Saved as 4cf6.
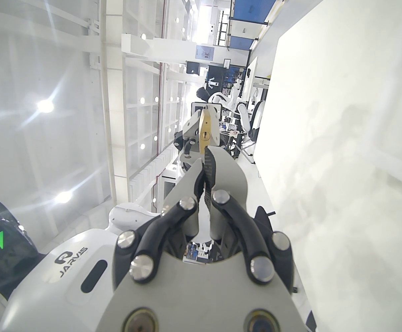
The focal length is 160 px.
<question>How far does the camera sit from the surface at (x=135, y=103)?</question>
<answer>4.43 m</answer>
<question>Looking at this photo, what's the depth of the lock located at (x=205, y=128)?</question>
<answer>0.18 m</answer>
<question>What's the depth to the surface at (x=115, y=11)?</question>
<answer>2.93 m</answer>
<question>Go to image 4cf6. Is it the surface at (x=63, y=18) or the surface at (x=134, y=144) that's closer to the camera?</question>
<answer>the surface at (x=63, y=18)</answer>
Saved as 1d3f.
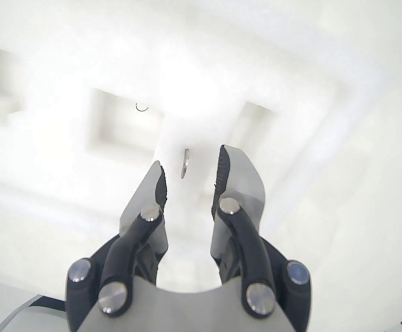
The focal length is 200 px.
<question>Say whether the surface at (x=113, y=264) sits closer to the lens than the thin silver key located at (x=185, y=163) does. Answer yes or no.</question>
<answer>yes</answer>
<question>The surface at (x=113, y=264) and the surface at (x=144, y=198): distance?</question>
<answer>0.04 m</answer>
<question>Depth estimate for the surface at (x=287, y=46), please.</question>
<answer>0.10 m</answer>
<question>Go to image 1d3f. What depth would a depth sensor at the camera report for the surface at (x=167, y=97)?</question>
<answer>0.12 m</answer>
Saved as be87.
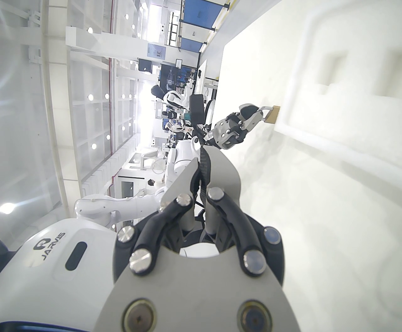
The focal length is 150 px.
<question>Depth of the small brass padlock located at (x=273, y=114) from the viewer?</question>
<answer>0.34 m</answer>
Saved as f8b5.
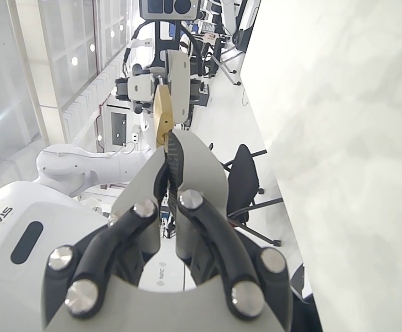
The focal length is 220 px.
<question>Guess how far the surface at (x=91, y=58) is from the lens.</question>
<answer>4.76 m</answer>
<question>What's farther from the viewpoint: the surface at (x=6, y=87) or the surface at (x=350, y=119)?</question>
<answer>the surface at (x=6, y=87)</answer>
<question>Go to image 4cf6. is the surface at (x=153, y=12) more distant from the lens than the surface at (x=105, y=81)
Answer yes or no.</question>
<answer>yes</answer>
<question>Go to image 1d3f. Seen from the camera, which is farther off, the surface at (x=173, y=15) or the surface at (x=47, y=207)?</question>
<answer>the surface at (x=47, y=207)</answer>
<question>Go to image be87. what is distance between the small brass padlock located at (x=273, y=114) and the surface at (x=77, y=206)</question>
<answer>0.67 m</answer>
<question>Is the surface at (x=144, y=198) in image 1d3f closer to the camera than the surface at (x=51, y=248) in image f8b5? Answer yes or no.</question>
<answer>yes</answer>
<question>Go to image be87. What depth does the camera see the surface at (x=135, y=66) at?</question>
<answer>5.48 m</answer>
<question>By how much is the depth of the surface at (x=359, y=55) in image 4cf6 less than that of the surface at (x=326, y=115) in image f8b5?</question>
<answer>0.12 m</answer>
